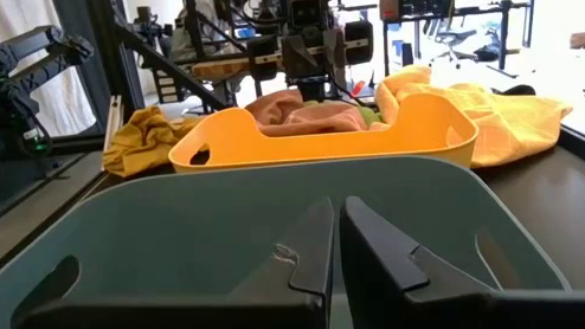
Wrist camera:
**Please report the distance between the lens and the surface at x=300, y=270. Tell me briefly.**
Roughly 6.6 cm.

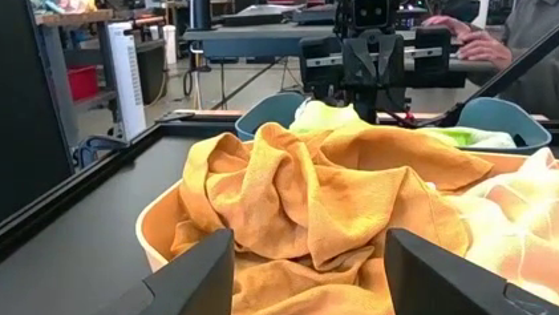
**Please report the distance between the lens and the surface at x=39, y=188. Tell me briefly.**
Roughly 174.8 cm.

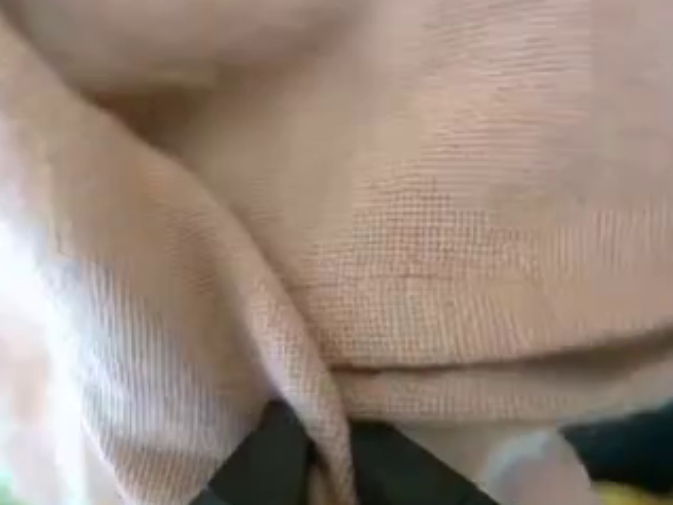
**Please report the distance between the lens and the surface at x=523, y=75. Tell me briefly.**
Roughly 11.4 cm.

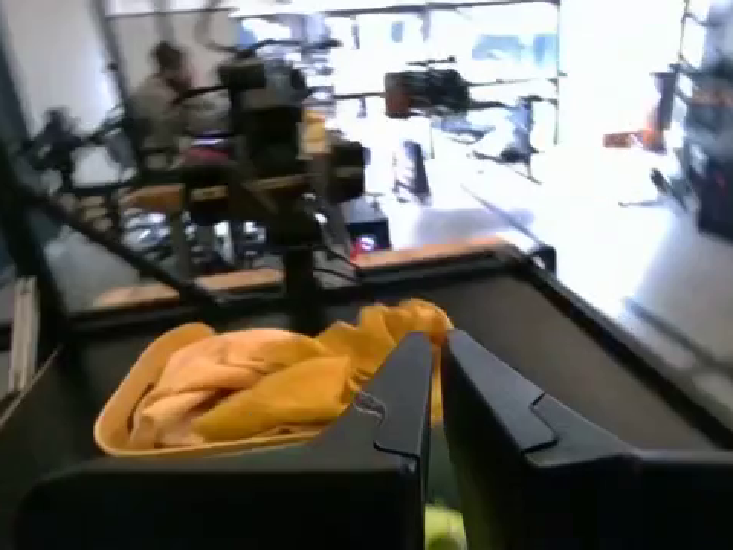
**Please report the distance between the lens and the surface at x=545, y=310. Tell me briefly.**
Roughly 75.2 cm.

